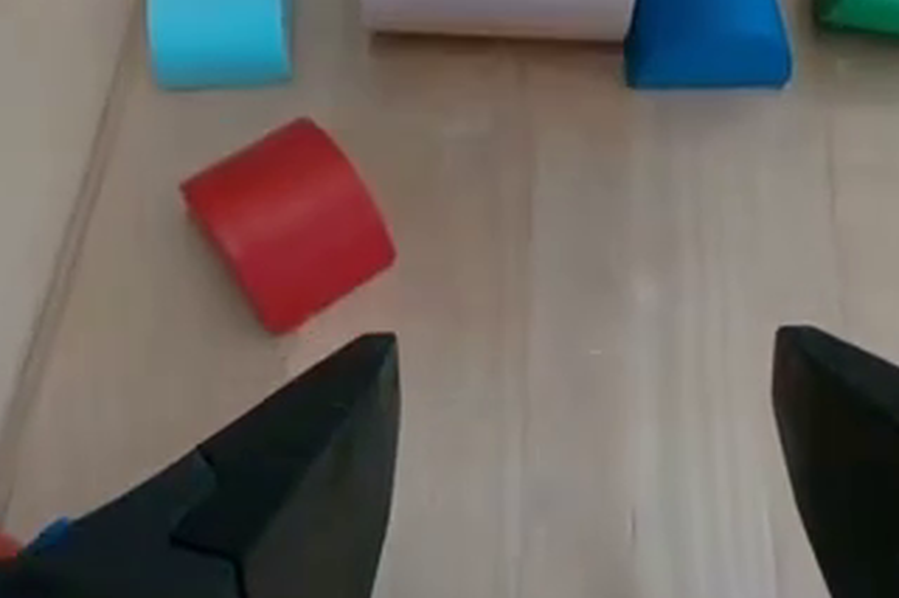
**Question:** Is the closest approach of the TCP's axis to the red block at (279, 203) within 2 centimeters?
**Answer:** nope

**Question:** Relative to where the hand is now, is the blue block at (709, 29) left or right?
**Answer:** right

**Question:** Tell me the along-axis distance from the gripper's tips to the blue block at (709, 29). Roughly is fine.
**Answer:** 11 centimeters

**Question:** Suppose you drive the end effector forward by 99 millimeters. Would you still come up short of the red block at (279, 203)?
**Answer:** nope

